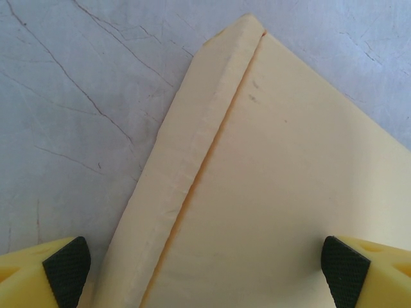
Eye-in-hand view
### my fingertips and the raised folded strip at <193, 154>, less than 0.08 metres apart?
Yes

